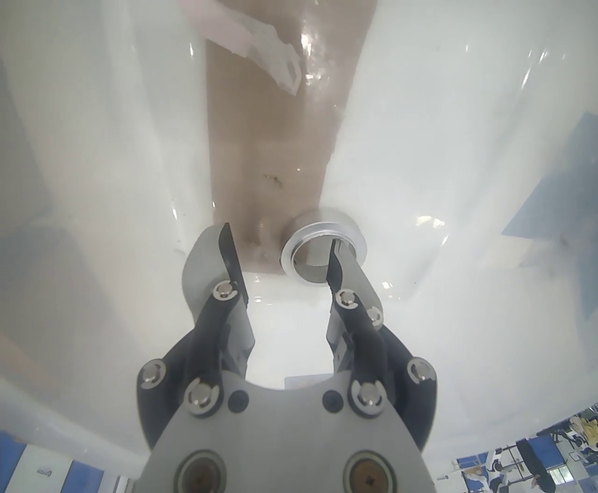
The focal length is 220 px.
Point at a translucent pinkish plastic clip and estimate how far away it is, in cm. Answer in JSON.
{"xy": [261, 51], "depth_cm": 8.3}
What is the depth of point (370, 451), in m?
0.05
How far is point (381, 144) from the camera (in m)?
0.11
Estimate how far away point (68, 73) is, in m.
0.08
